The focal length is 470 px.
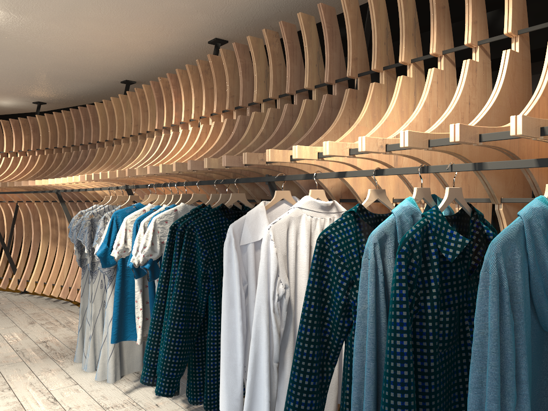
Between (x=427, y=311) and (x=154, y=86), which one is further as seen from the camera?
(x=154, y=86)

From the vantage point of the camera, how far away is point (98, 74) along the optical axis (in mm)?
5491

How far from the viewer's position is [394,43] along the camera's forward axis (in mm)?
4803

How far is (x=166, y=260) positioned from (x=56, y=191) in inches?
126

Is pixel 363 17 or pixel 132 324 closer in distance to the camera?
pixel 132 324

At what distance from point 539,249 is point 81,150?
5.95 m

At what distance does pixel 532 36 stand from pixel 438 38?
6.40 feet

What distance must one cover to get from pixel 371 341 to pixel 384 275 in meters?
0.22

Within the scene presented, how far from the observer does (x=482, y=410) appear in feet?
4.05

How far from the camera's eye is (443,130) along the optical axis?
205 cm

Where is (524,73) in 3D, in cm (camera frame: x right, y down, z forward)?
(112, -56, 213)

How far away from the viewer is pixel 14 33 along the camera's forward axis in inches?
163

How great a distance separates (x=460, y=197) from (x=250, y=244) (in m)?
0.93

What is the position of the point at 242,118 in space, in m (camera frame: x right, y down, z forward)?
(-0.24, -0.60, 3.62)

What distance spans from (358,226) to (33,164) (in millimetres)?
6208

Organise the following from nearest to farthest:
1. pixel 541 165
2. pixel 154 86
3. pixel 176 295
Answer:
pixel 541 165
pixel 176 295
pixel 154 86

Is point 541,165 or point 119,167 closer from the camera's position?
point 541,165

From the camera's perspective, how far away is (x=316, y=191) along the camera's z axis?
2.09 meters

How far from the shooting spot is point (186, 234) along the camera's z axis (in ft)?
7.85

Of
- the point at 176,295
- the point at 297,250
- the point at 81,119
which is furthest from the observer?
the point at 81,119

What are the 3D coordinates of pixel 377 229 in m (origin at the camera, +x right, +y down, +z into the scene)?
(0.33, 0.10, 1.52)

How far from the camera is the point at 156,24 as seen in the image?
3941mm

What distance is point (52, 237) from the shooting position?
21.3 feet
